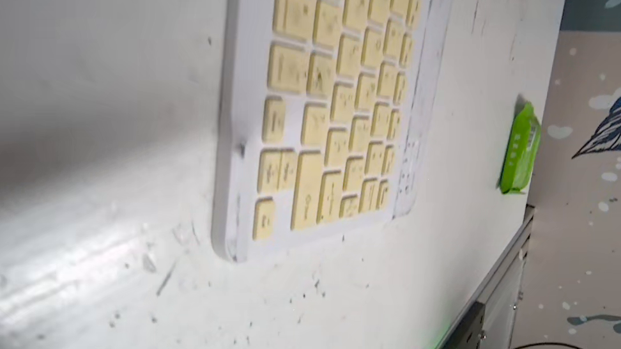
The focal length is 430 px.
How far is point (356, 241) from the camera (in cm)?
22.3
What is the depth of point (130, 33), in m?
0.107
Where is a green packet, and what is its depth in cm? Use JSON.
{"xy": [524, 133], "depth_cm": 39.9}
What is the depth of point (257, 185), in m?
0.155
